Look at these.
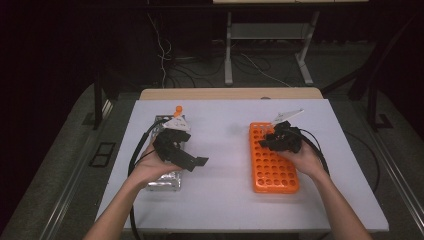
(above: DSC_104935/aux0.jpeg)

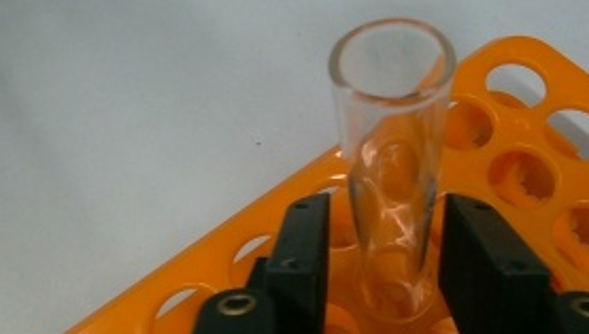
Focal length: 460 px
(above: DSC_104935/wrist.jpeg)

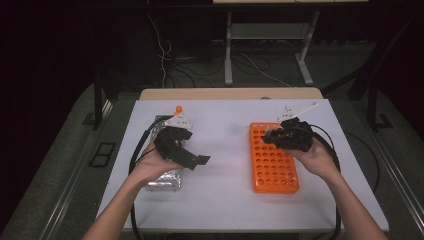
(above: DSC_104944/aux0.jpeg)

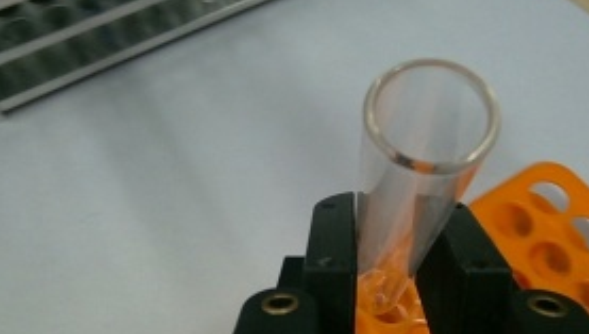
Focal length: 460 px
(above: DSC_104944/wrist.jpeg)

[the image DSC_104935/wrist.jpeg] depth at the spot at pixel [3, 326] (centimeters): 16.6
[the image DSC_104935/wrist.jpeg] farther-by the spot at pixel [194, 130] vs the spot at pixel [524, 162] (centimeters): 7.6
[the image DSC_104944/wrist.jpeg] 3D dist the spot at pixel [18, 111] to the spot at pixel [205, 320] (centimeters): 19.2
